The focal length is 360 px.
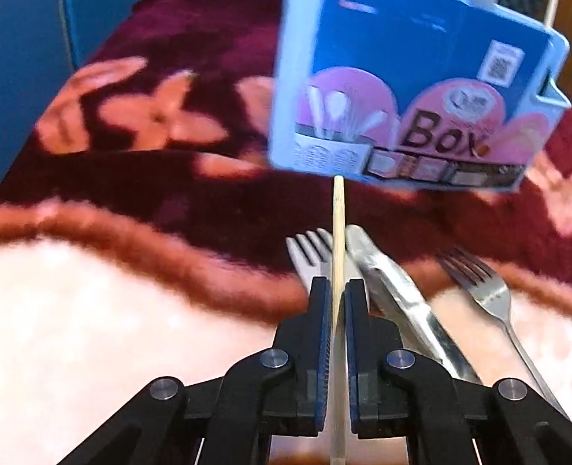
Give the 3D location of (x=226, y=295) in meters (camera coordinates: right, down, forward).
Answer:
(-0.027, 0.029, 0.159)

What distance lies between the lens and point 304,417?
70 mm

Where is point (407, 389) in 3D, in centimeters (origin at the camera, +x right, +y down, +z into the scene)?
(2.6, 3.6, 7.2)

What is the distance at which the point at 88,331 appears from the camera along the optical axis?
0.142 meters

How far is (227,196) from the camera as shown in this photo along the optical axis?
0.193m

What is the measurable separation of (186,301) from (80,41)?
0.569 metres

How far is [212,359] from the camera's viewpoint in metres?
0.143

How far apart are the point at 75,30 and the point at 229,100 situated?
17.52 inches

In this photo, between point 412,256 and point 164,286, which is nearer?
point 164,286

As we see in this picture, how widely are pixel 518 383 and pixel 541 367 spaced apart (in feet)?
0.384

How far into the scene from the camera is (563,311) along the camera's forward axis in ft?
0.526

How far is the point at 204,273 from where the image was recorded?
16.4 centimetres

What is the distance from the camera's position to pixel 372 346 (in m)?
0.087

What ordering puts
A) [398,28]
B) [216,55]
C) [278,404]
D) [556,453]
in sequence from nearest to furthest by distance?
[556,453]
[278,404]
[398,28]
[216,55]

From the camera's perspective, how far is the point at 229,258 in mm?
170

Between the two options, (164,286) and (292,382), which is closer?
(292,382)

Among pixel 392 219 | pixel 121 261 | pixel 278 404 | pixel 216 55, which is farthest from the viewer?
pixel 216 55

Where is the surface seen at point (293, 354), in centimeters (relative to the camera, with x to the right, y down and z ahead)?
(0.1, 3.1, 8.6)

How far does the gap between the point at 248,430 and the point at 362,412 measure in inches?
0.98

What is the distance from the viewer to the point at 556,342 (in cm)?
14.9

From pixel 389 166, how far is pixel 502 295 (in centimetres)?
9.9

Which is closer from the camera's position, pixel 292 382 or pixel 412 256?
pixel 292 382

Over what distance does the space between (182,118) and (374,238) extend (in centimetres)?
16.0
